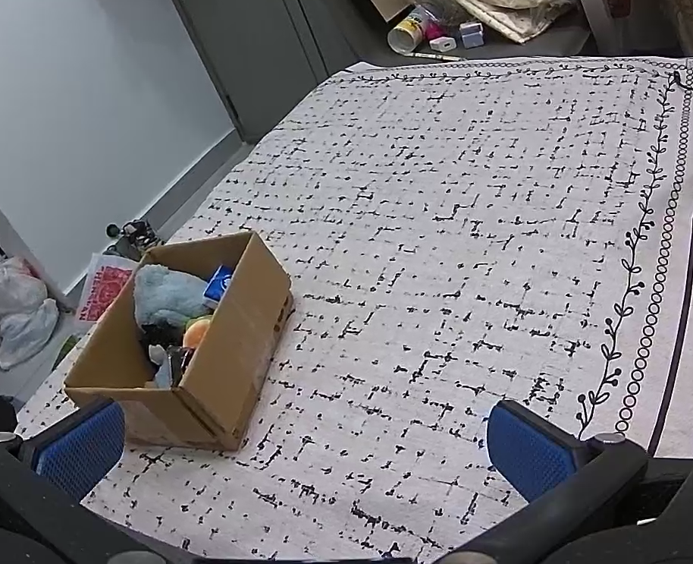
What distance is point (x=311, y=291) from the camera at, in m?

0.595 m

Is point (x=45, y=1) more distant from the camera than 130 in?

No

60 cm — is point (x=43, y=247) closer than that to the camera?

No

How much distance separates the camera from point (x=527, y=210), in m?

0.547 m

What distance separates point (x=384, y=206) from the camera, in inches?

25.6 in

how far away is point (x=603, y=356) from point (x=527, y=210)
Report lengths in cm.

18.9 cm

